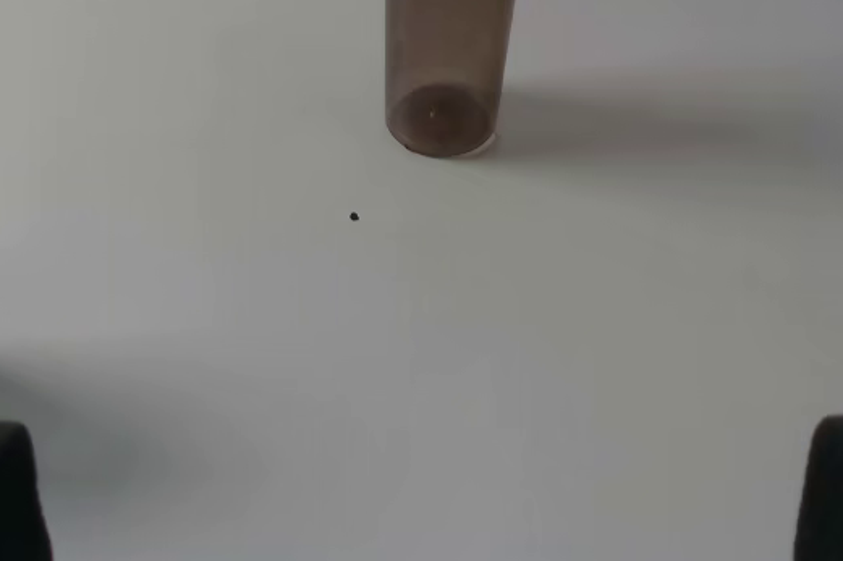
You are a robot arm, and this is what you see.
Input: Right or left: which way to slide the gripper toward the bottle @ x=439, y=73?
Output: right
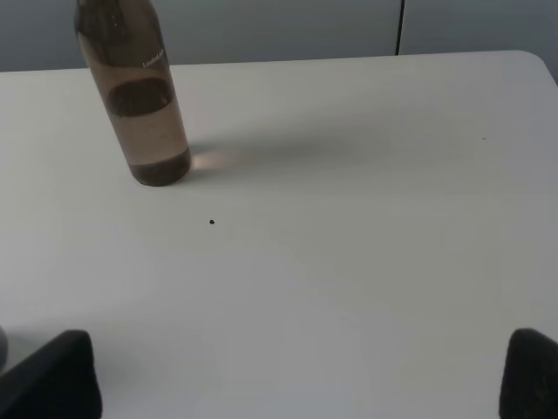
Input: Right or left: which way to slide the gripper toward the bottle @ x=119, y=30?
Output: left
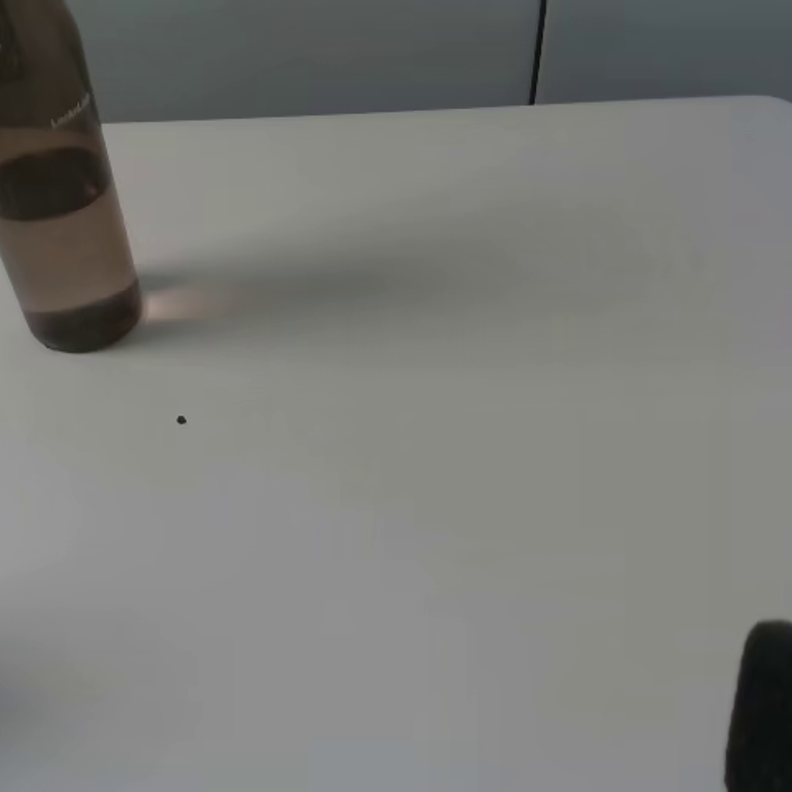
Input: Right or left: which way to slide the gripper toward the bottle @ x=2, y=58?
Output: left
